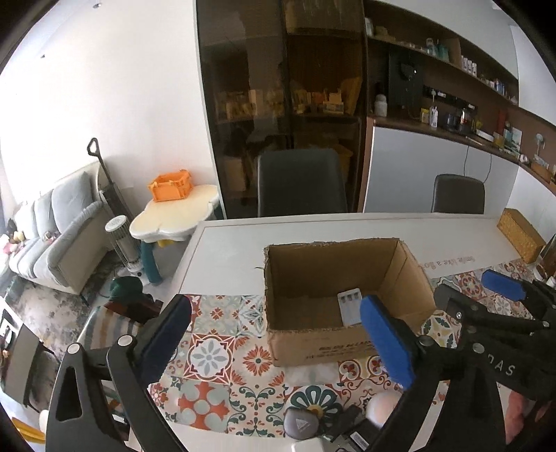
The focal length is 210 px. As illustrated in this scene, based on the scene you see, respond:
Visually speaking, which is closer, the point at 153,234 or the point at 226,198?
the point at 153,234

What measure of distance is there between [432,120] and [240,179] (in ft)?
4.41

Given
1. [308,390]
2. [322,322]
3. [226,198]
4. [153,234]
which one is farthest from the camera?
[226,198]

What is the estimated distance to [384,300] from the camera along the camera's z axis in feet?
1.24

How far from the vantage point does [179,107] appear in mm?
1181

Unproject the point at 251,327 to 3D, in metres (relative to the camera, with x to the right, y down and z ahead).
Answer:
(-0.047, 0.174, 0.384)

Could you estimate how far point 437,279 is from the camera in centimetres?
41.6

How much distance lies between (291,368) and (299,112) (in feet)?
3.59

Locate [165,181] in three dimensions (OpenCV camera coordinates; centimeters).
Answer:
(-82.7, -41.2, 141.0)

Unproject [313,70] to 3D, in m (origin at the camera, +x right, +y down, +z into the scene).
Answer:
(0.206, -0.901, 0.893)

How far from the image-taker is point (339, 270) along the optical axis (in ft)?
1.18

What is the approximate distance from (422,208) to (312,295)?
1134 mm

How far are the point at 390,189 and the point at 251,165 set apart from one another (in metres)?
0.82

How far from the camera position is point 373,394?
25.3cm

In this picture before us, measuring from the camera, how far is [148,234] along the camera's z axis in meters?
1.11

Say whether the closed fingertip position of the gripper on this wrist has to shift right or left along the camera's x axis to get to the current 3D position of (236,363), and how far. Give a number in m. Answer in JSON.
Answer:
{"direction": "left", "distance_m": 0.069}

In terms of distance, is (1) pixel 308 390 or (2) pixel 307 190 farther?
(2) pixel 307 190

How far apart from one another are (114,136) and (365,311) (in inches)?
78.59

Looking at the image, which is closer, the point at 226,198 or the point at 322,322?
the point at 322,322

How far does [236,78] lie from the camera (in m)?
0.87

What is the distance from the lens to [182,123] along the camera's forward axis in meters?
1.26

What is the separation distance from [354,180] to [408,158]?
0.38 m

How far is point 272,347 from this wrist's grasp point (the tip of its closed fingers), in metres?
0.16

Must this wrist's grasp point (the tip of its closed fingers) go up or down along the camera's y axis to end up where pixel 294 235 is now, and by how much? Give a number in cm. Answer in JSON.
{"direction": "up", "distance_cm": 3.8}

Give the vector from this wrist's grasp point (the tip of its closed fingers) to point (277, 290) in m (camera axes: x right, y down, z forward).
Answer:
(0.003, 0.066, 0.259)

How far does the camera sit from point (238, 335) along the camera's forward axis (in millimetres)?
370

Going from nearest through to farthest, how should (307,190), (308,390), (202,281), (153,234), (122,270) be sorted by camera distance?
(308,390), (202,281), (307,190), (153,234), (122,270)
